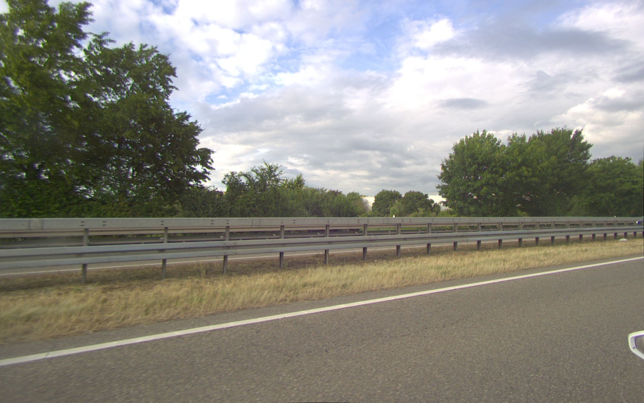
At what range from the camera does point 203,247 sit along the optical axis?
7056 millimetres

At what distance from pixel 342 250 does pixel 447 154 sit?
30506 millimetres

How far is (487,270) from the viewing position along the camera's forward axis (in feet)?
24.4

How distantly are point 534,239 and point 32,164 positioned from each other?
906 inches

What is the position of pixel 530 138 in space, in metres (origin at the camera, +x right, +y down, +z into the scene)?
(21.15, -6.41, 33.90)

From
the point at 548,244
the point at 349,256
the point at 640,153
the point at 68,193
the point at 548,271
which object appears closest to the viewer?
the point at 548,271

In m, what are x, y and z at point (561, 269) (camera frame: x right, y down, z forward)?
(5.53, 1.47, 7.69)

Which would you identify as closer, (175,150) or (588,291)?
(588,291)

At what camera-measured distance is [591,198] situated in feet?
165

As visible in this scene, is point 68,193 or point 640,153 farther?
point 640,153

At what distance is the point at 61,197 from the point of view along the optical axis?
1541 centimetres

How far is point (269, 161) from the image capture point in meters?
21.2

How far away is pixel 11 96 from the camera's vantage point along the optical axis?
1498 centimetres

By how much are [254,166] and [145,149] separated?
685 cm

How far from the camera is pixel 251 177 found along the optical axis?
20930 mm

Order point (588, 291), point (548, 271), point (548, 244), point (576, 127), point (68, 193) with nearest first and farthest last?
point (588, 291) < point (548, 271) < point (548, 244) < point (68, 193) < point (576, 127)

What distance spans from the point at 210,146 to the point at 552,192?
38532 mm

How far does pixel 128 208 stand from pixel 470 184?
2868cm

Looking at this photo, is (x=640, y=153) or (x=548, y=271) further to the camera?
(x=640, y=153)

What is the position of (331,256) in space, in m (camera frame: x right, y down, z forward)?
(0.21, 1.44, 9.43)

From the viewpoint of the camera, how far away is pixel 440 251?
1087cm

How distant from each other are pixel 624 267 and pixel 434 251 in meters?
4.66

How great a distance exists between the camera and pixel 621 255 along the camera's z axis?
33.2 ft
